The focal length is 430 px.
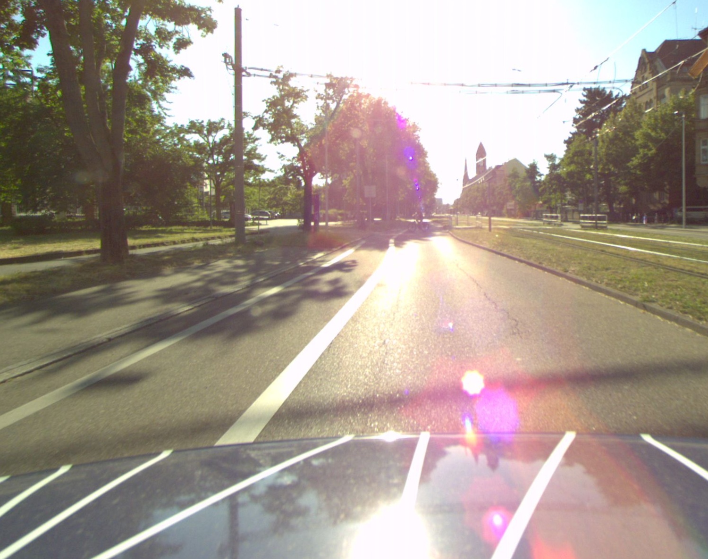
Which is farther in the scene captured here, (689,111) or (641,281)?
(689,111)

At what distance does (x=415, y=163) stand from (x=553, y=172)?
21.5 m

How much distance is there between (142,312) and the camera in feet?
28.2

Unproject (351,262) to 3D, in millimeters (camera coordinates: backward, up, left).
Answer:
(-15016, 606, -77)

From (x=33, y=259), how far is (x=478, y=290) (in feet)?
43.8

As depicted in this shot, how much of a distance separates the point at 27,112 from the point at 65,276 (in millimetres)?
22401

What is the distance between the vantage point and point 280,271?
13.8 metres

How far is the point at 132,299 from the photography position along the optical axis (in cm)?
956

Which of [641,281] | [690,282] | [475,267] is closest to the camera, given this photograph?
[690,282]

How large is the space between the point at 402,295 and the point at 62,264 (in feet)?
37.6

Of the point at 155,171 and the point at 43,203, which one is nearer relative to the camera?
the point at 43,203

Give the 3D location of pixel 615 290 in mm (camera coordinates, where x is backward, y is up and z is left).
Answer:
(-7418, -233, -4906)

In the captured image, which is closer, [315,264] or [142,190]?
[315,264]

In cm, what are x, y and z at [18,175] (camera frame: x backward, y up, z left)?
(-2596, 581, 1757)

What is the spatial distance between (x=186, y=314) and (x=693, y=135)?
45.9m

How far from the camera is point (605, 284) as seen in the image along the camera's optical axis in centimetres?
795

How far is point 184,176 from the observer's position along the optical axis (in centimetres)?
2905

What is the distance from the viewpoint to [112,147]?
40.6 ft

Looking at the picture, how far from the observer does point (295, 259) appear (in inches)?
649

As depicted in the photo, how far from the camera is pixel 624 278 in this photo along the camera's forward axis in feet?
28.4

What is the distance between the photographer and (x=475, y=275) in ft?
35.6

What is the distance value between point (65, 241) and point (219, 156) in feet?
57.2

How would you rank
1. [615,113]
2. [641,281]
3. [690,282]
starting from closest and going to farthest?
1. [690,282]
2. [641,281]
3. [615,113]
